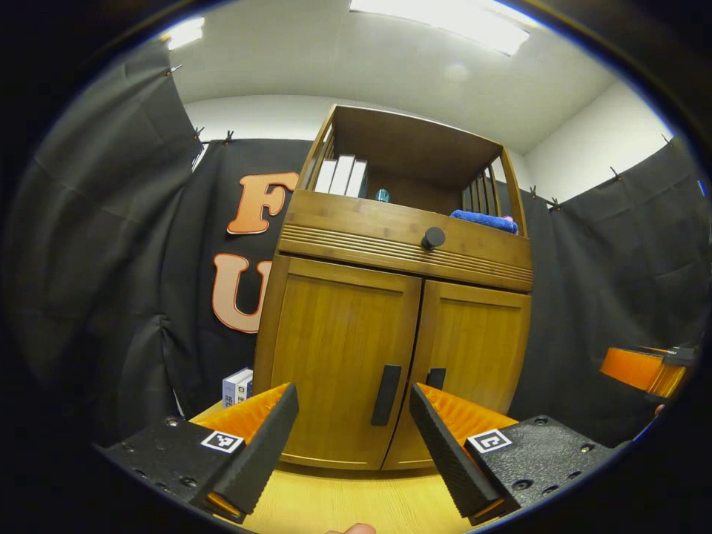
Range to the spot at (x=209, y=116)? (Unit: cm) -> 155.8 centimetres
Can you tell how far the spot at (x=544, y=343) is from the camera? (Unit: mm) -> 792 millimetres
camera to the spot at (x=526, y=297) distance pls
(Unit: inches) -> 16.4 inches
